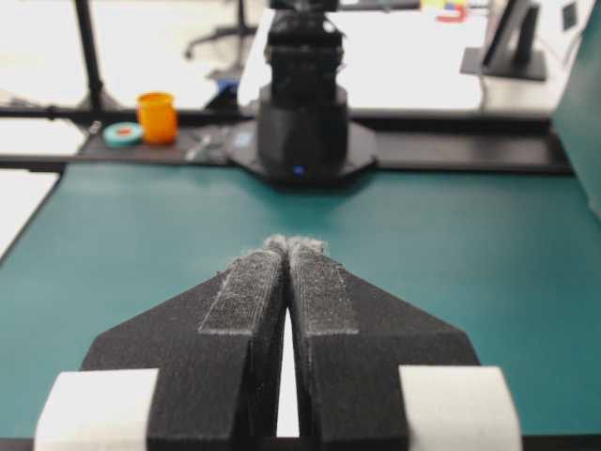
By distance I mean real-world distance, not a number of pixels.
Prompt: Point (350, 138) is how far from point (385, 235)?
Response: 8.9 inches

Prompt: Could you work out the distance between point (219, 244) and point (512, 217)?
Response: 13.6 inches

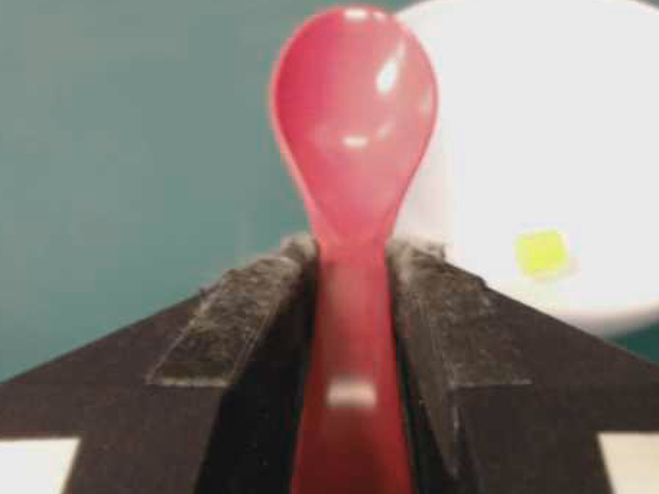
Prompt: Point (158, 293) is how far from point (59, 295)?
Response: 1.5 inches

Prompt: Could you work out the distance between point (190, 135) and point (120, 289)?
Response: 3.4 inches

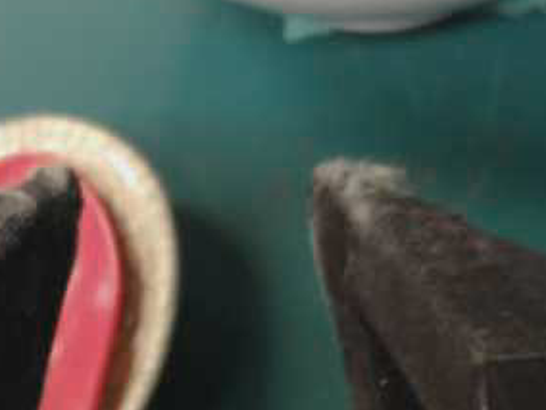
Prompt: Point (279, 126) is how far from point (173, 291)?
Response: 2.7 inches

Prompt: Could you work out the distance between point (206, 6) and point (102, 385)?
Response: 4.8 inches

